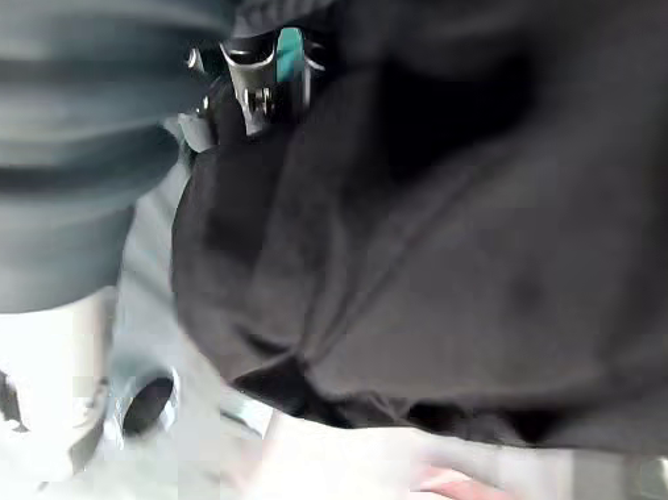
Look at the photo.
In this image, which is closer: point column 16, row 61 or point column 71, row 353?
Pretty sure it's point column 16, row 61.

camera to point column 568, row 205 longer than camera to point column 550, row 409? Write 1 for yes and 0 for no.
0

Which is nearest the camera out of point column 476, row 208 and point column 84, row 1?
That would be point column 84, row 1.

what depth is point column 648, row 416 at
It's about 10.8 centimetres away.

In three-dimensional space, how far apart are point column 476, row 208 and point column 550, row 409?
About 6.1 centimetres, straight-line.

